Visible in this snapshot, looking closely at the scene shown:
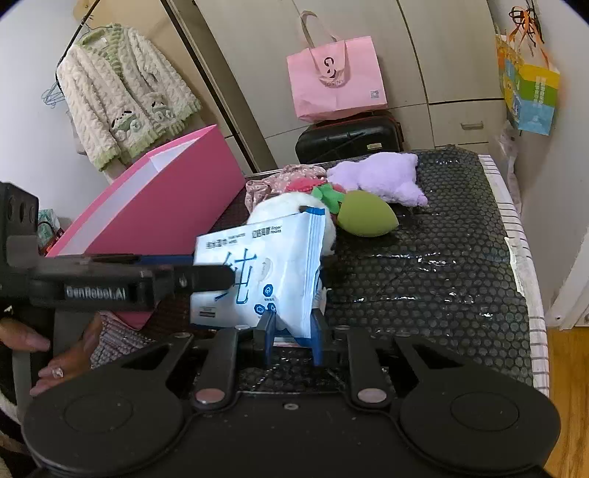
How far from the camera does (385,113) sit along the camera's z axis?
2.672ft

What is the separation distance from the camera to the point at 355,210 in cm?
21.7

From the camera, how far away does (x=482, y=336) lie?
13.9 cm

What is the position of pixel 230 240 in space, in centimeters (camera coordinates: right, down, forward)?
(-4.0, -1.1, 18.4)

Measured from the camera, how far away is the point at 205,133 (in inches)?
13.78

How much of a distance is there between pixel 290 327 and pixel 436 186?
22.1 centimetres

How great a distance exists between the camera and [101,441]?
3.3 centimetres

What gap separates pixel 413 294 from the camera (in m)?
0.182

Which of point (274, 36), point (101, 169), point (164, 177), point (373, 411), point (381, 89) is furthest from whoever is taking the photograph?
point (101, 169)

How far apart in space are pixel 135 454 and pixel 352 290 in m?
0.191

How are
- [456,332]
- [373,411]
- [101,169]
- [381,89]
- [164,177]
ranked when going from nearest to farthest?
[373,411]
[456,332]
[164,177]
[381,89]
[101,169]

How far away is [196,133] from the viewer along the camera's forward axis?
1.243 ft

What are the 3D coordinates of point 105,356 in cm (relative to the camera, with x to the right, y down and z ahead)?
(-22.2, 12.2, 25.9)

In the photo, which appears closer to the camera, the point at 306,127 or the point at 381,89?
the point at 381,89

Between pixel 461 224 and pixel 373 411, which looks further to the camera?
pixel 461 224

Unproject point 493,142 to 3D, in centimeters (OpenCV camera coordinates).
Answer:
(81.4, -45.1, 79.8)

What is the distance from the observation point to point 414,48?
26.63 inches

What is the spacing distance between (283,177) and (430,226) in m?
0.159

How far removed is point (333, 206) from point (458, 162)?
0.180 m

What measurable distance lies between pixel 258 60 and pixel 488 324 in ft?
3.625

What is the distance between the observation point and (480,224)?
19.9 cm

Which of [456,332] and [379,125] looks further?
[379,125]

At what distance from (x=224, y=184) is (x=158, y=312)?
210 mm
